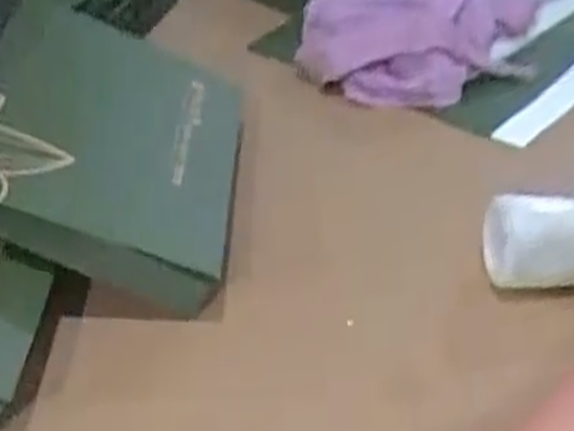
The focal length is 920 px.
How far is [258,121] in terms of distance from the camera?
34.59 inches

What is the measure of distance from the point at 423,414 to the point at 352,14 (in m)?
0.42

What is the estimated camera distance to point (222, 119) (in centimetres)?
111.2

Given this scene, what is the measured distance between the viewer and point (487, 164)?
83.5 centimetres

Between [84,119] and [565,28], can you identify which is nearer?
[565,28]

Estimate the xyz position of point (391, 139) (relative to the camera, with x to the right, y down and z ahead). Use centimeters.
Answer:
(9.4, -6.9, 84.0)

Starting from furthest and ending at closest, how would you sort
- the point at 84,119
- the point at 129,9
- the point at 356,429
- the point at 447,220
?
the point at 84,119, the point at 129,9, the point at 447,220, the point at 356,429

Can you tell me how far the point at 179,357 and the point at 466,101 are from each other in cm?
39.6

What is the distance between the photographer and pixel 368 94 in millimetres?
853

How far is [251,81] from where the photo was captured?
907 mm

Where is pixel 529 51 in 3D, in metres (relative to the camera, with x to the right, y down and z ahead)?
(0.239, -0.161, 0.928)

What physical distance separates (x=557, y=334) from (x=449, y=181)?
0.764ft

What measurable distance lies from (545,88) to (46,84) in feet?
1.71

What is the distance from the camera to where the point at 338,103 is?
84.9 centimetres

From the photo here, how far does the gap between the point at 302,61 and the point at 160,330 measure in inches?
13.77

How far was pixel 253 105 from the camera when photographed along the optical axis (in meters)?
0.88

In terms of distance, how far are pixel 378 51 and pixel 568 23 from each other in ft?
0.79

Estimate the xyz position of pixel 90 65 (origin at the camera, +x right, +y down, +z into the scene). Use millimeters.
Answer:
(-202, -154, 941)

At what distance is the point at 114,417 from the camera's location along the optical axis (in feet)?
1.95

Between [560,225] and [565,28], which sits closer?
[560,225]

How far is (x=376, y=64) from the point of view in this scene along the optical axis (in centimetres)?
84.9

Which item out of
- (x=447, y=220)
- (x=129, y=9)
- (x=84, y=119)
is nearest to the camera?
(x=447, y=220)

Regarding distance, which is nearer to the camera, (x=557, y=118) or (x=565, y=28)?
(x=557, y=118)
